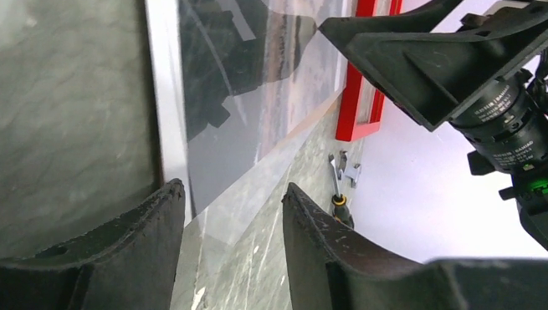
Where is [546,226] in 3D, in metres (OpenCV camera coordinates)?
(0.224, 0.059, 0.313)

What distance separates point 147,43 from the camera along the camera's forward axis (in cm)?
13.1

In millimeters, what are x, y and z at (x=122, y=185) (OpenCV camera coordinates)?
(-58, 12, 134)

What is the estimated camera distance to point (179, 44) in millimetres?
141

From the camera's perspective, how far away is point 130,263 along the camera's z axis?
0.079m

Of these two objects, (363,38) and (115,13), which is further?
(363,38)

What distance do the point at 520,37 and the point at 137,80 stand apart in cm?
23.1

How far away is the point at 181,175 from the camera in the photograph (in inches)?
6.44

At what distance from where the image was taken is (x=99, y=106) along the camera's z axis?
116mm

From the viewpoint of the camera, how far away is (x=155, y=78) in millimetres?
129

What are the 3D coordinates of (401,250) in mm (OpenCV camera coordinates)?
(267, 201, 787)

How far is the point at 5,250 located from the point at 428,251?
31.28 inches

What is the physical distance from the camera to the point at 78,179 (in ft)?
0.374

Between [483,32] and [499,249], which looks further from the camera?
[499,249]

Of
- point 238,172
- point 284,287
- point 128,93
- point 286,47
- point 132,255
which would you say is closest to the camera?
point 132,255

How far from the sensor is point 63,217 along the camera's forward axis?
111 mm

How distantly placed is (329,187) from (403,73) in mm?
274

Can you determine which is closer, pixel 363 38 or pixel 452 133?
pixel 363 38

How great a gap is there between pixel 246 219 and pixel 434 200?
609 mm

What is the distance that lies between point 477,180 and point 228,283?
0.637 m

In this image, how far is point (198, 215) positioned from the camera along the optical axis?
19.1 cm

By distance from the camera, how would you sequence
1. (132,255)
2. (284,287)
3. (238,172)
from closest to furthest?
1. (132,255)
2. (238,172)
3. (284,287)

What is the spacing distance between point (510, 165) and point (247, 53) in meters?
0.255
